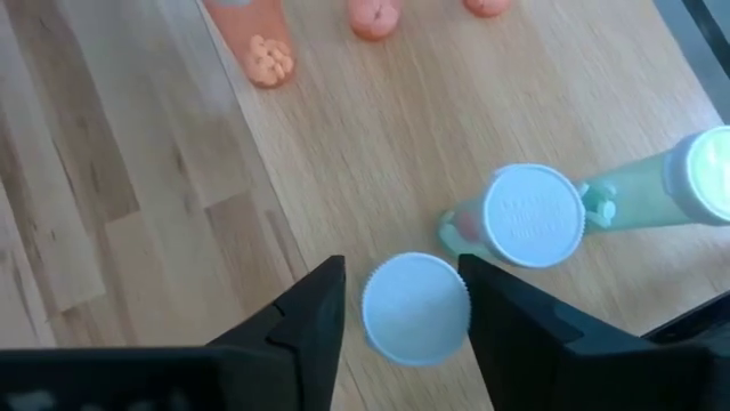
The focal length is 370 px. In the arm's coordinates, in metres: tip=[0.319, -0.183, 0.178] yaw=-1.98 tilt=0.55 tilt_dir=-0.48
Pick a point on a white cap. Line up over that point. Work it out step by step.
White cap: at (416, 308)
Where the gripper would land: (408, 269)
Error right in the picture ≈ -0.001 m
Error up in the picture ≈ -0.009 m
Picture right, in the arm's axes = (cos(yaw), sin(yaw)) = (cos(-1.98), sin(-1.98)) = (-0.398, -0.917)
Picture up, in the arm's axes = (-sin(yaw), cos(yaw)) = (0.917, -0.398)
Move = error right * picture right + error up * picture up = -0.001 * (-0.398, -0.917) + (-0.009) * (0.917, -0.398) = (-0.008, 0.004) m
Goal = tip + move = (0.319, -0.183) + (-0.008, 0.004) = (0.311, -0.179) m
Distance to move = sqrt((-0.008)^2 + 0.004^2) = 0.009 m
Lined up already (within 0.02 m)? 0.009 < 0.02, so yes
